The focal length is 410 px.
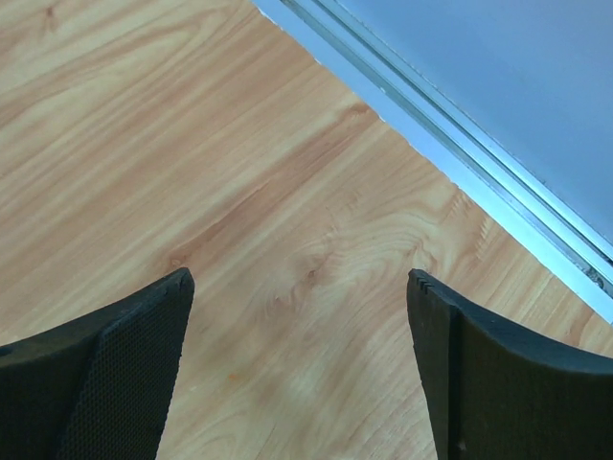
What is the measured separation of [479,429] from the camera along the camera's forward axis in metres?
0.084

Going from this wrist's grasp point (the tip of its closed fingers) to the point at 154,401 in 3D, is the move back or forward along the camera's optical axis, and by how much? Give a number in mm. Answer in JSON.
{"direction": "back", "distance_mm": 34}

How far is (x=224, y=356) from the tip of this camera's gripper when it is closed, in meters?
0.078

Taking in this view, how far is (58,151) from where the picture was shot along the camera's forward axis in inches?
8.89

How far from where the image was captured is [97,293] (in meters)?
0.206

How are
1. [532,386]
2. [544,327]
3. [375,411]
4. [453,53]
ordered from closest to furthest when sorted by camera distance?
1. [532,386]
2. [375,411]
3. [544,327]
4. [453,53]

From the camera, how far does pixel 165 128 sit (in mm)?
236

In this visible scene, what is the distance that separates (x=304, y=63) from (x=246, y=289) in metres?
0.146

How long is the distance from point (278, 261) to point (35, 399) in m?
0.156

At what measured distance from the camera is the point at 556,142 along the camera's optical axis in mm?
272

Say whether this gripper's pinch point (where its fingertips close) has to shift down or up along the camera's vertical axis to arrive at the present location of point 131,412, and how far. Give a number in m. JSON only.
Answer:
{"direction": "down", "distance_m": 0.026}

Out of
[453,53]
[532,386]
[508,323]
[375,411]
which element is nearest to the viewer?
[532,386]

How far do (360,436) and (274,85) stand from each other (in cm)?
20.0

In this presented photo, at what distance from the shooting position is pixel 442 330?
0.350 feet

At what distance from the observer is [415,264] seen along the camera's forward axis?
22.6 centimetres

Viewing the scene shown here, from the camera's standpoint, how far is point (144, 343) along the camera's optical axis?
107 mm

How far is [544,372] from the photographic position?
0.199 ft

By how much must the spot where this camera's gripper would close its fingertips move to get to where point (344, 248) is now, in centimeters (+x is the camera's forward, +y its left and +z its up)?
(7.5, -2.3, 0.9)

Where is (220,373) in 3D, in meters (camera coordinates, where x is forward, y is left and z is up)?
(0.200, 0.041, -0.069)

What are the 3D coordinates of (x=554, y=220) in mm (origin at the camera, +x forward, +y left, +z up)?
(270, -166, 6)

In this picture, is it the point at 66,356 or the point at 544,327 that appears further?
the point at 544,327

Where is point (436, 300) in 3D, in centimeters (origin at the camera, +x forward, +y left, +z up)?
(11.3, -3.6, -2.0)

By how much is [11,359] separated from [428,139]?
252 millimetres

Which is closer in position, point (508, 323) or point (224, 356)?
point (508, 323)

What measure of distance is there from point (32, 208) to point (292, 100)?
0.154 metres

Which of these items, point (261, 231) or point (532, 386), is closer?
point (532, 386)

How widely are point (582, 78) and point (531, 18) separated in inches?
1.80
